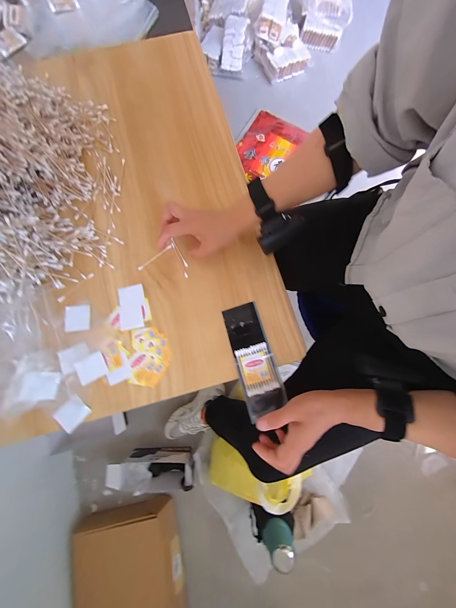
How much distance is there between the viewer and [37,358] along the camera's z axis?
0.327 m

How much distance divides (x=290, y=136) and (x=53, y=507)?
2.249 metres

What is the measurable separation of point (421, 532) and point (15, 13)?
2.295 m

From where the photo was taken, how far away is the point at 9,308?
347 mm

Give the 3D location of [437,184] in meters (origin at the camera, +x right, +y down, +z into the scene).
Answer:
(0.147, -0.084, 0.149)

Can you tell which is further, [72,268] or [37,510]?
[37,510]

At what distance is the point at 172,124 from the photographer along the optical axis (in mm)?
458

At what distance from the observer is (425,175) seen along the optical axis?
0.152 meters

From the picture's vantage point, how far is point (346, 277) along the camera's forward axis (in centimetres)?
33.9

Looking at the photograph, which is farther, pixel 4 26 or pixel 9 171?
pixel 4 26

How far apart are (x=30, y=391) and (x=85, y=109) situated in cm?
55.9

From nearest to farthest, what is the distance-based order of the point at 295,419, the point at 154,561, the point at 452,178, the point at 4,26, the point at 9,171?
the point at 452,178
the point at 295,419
the point at 9,171
the point at 4,26
the point at 154,561

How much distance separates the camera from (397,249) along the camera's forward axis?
0.657 feet

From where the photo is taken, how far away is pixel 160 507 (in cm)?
72.9

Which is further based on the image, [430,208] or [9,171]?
[9,171]

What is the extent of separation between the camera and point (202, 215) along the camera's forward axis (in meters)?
0.332

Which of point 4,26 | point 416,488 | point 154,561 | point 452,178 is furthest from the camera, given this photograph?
point 416,488

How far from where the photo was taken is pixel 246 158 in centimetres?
105.3

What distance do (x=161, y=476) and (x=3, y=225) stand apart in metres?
0.852

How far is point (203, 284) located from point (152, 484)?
2.455 feet

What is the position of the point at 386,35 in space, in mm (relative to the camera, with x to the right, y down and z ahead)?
(133, -226, 177)

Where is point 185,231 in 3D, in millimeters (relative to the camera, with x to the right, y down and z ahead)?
(-67, -114, 332)

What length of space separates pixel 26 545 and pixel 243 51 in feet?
8.561
